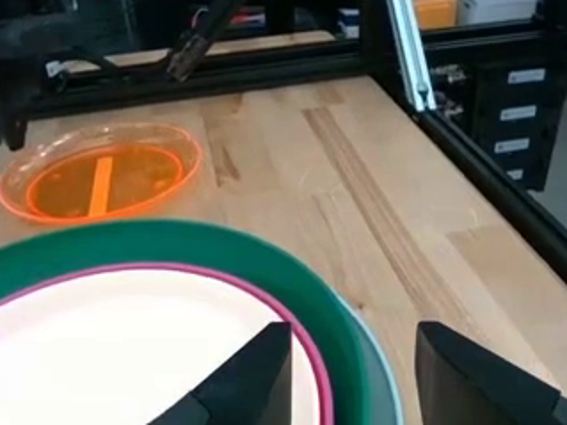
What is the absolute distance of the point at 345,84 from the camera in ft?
1.987

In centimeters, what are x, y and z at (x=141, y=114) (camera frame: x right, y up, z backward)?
(-13.8, 9.5, -57.0)

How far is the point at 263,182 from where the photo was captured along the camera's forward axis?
1.479ft

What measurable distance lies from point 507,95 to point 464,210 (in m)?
0.315

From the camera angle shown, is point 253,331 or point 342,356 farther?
point 253,331

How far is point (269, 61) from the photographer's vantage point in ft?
2.064

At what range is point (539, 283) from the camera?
1.094 ft

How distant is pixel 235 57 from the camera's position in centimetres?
63.0

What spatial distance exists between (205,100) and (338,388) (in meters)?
0.415

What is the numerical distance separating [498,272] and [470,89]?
36.2cm

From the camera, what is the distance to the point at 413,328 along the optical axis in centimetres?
31.0

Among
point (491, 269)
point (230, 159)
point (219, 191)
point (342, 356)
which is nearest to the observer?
point (342, 356)

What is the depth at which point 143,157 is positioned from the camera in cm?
49.6

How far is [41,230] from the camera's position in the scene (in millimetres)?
415

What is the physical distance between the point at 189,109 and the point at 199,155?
0.101 m

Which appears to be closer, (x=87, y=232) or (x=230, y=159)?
(x=87, y=232)

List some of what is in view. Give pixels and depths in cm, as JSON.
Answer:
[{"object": "cream plate", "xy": [63, 379], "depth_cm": 26.7}]

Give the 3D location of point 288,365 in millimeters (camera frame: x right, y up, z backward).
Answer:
(1, -24, -88)
